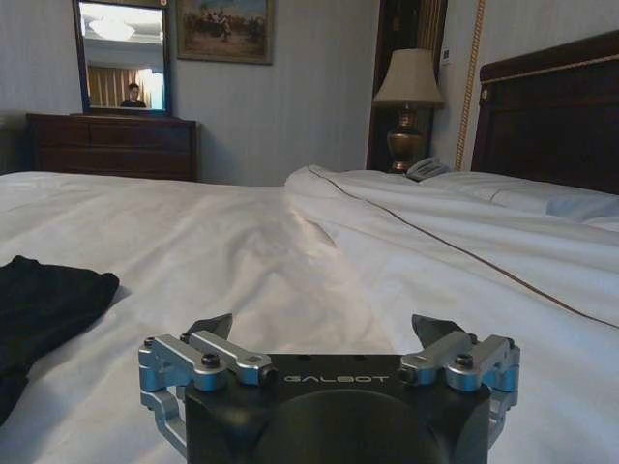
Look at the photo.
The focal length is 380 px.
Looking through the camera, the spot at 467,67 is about 2.05 m away.
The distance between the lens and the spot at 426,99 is 2.13 m.
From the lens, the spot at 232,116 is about 3.30 m away.
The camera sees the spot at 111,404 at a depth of 0.31 m.
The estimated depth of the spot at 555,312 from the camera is 0.31 m.
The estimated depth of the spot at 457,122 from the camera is 2.14 m.
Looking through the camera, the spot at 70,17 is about 2.89 m away.
